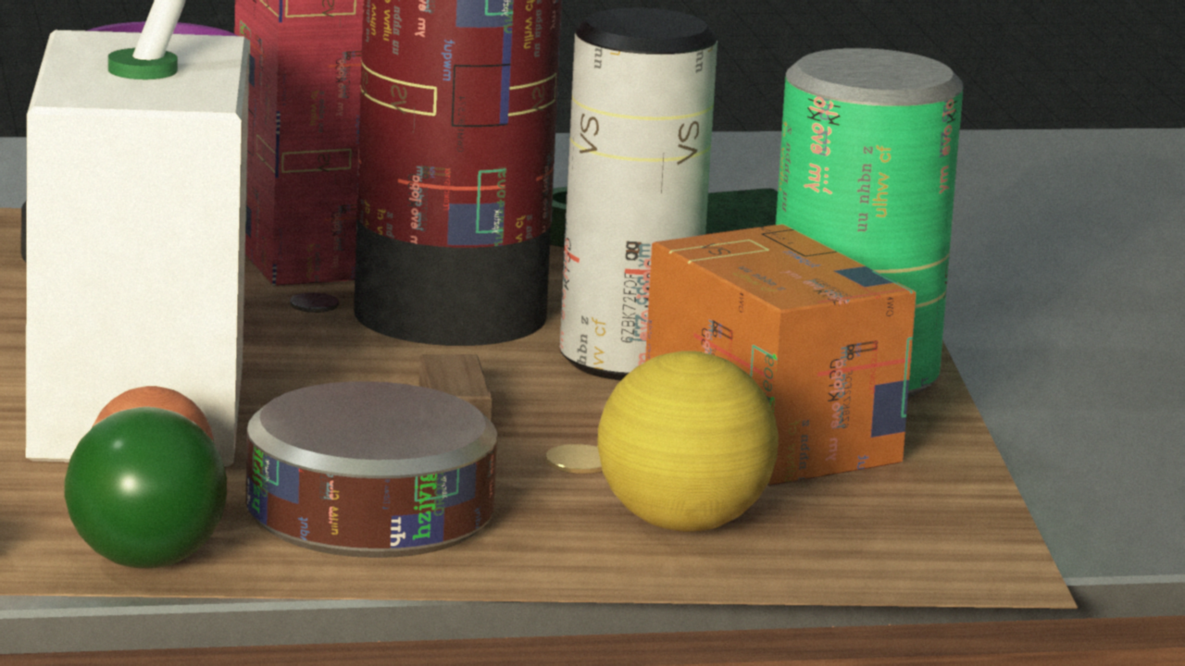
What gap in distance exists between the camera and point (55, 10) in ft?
15.36

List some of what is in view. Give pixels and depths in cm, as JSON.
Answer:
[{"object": "box", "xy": [793, 339], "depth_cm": 142.3}]

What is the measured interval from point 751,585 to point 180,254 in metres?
0.23

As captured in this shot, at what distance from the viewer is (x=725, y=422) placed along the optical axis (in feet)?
4.46

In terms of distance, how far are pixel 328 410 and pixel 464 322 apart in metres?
0.18

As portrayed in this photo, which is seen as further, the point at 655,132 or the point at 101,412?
the point at 655,132

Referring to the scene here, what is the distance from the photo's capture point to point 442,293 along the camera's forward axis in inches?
61.30

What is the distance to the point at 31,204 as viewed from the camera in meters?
1.39

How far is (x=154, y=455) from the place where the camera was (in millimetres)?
1311

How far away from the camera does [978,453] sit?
1.48m

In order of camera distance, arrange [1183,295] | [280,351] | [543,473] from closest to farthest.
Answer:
1. [543,473]
2. [280,351]
3. [1183,295]

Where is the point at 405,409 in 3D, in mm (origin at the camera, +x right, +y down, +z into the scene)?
(-64, 26, 1393)

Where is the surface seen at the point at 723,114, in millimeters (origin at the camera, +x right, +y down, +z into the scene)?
(142, -237, 4404)

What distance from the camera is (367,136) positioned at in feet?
5.11

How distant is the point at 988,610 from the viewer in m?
1.37

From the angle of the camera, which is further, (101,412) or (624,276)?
(624,276)

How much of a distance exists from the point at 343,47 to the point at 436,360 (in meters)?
0.16

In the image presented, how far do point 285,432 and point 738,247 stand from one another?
20.6 centimetres
